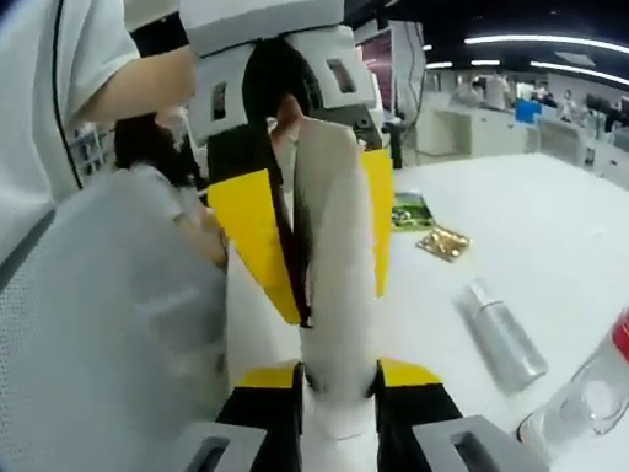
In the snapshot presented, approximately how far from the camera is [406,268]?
300 millimetres

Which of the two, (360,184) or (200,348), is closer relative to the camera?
(360,184)

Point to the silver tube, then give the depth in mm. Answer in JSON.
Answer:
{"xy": [503, 339], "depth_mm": 155}

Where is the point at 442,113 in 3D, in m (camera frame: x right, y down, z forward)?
(1.644, -1.643, 2.859)

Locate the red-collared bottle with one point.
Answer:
[623,358]

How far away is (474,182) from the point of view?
0.51 meters

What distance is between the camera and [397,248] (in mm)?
338

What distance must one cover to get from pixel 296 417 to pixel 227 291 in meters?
0.27

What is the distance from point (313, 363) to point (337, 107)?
0.315ft

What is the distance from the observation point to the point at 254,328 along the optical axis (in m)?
0.26

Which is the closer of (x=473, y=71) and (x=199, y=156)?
(x=199, y=156)

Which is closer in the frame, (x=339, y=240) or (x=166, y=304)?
(x=339, y=240)

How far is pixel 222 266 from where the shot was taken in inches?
14.64

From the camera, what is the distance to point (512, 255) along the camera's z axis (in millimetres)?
274

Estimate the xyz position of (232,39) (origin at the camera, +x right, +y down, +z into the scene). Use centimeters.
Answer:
(-4.2, -9.6, 9.7)

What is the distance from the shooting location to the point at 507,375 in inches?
5.39

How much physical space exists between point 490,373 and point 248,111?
0.793 feet

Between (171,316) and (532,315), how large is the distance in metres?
0.37

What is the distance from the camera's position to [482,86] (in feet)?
10.88
